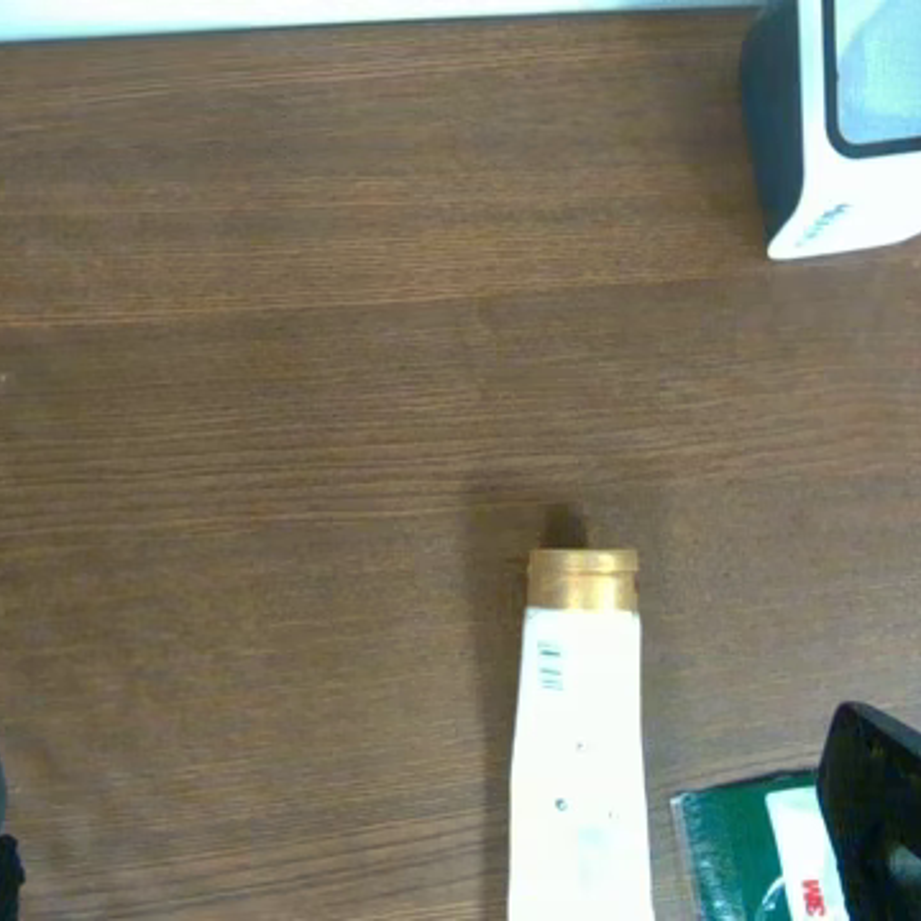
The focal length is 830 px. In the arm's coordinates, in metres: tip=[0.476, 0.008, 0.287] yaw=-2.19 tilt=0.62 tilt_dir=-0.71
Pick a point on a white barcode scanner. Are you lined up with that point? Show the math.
White barcode scanner: at (860, 67)
Where the gripper would land if lowered straight down: (371, 634)
Error right in the image: about 0.207 m
Error up in the image: about 0.248 m
Image right, in the arm's axes = (cos(yaw), sin(yaw)) = (cos(-2.19), sin(-2.19)) = (-0.580, -0.814)
Image up, in the arm's axes = (-sin(yaw), cos(yaw)) = (0.814, -0.580)
Move = error right * image right + error up * image up = 0.207 * (-0.580, -0.814) + 0.248 * (0.814, -0.580) = (0.082, -0.312) m
Target = tip + move = (0.476, 0.008) + (0.082, -0.312) = (0.558, -0.304) m
Distance to move = sqrt(0.082^2 + (-0.312)^2) = 0.323 m
Lined up (within 0.02 m)? 0.323 >= 0.02, so no
